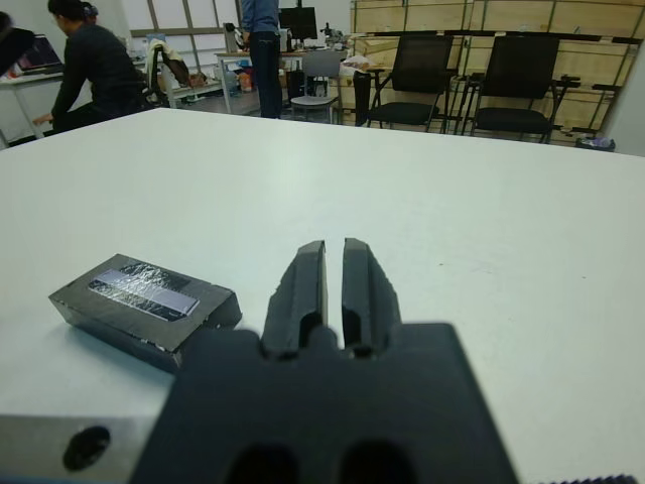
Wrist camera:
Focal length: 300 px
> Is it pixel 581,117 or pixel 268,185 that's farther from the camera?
Pixel 581,117
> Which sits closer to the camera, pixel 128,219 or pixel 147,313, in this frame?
Pixel 147,313
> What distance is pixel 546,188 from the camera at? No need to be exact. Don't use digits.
Thirty-seven centimetres
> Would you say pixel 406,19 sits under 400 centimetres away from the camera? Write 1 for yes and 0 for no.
1
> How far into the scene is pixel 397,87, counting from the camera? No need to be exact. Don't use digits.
Two hundred thirty-eight centimetres
